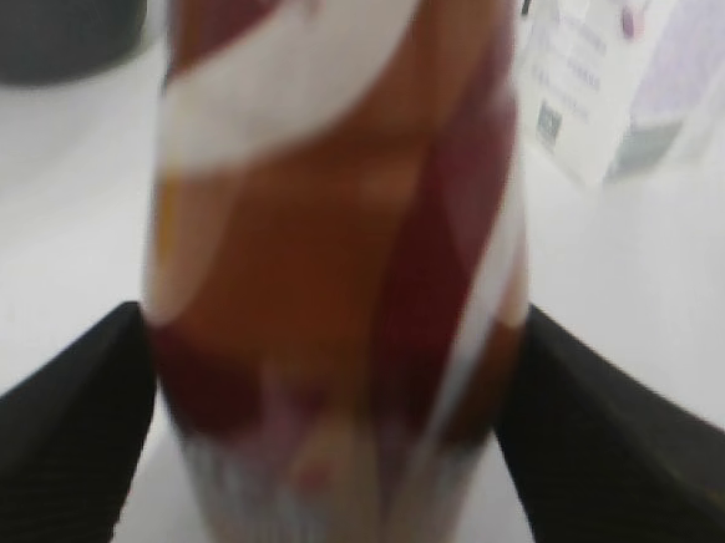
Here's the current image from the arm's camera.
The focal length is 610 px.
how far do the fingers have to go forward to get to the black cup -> 13.8 cm or so.
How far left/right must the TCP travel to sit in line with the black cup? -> Estimate: 10.5 cm left.
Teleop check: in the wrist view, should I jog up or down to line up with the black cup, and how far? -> Should be 4.9 cm up.
